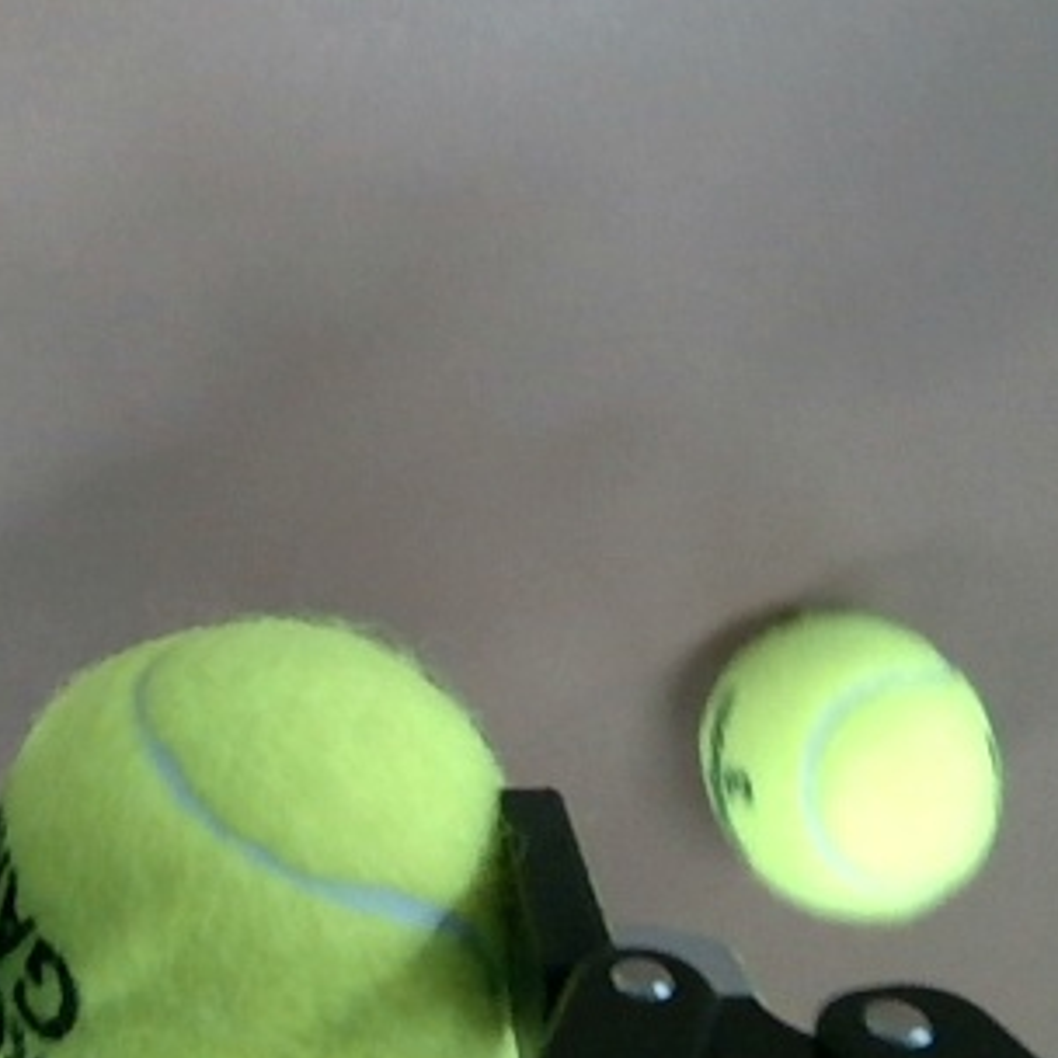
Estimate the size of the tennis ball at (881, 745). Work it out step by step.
Physical size: about 6.5 cm
Endpoints: (737, 847), (968, 685)
Size in the image = sqrt((968 - 737)^2 + (847 - 685)^2) = 282 px
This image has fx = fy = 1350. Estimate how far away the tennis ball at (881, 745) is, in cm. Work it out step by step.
Depth = focal length * physical size / size in the image = 1350 * 6.5 / 282 = 31.1 cm
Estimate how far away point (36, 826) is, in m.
0.144
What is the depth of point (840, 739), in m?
0.300
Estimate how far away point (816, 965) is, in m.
0.371
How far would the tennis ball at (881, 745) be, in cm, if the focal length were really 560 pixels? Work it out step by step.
Depth = focal length * physical size / size in the image = 560 * 6.5 / 282 = 12.9 cm
